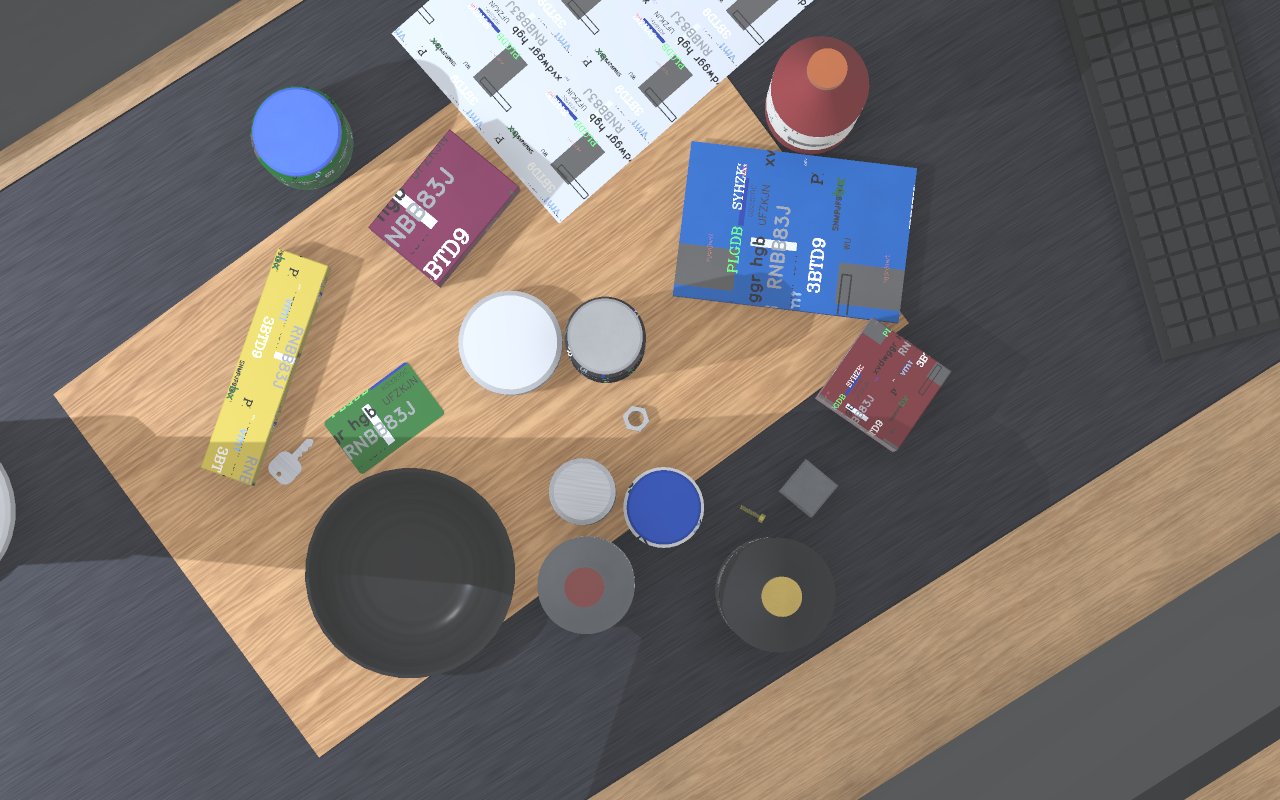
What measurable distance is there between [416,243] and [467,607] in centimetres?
30.2

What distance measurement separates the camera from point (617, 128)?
11.247 ft

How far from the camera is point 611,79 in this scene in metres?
3.429

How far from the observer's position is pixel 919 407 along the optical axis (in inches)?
132.27

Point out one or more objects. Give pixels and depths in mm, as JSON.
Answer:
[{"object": "nut", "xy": [637, 427], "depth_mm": 3410}]

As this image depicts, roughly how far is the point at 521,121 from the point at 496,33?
7.6cm

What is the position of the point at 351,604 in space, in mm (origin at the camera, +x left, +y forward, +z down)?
(237, 3406, 168)

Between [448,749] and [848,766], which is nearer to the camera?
[448,749]

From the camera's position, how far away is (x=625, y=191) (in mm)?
3427

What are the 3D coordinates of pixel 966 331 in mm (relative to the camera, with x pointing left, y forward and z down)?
(-270, 3425, -57)

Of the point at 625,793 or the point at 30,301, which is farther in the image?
the point at 625,793

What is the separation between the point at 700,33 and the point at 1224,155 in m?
0.443

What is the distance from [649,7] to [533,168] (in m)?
0.164

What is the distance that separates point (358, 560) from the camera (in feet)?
11.196

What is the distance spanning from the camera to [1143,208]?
3.412 m

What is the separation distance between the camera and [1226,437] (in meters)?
4.207

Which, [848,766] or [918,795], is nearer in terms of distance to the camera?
[918,795]

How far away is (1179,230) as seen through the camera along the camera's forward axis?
3411 mm
